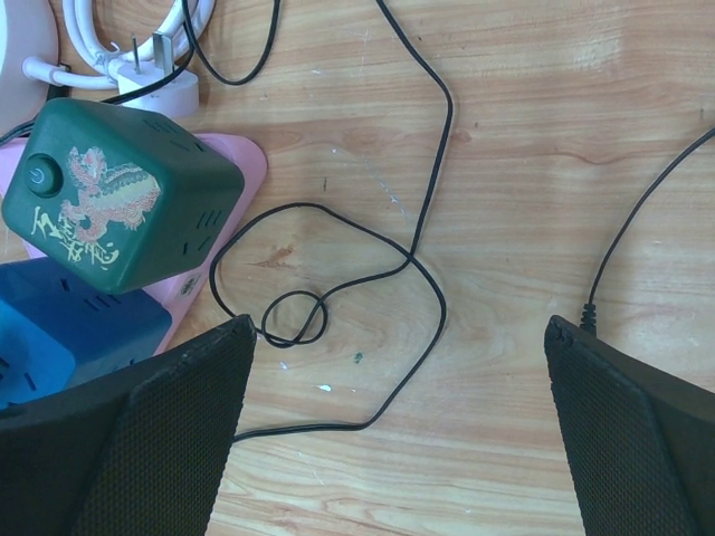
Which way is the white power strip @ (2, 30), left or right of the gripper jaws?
left
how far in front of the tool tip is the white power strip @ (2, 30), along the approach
around 185 millimeters
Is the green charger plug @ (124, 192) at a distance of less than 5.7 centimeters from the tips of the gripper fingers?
no
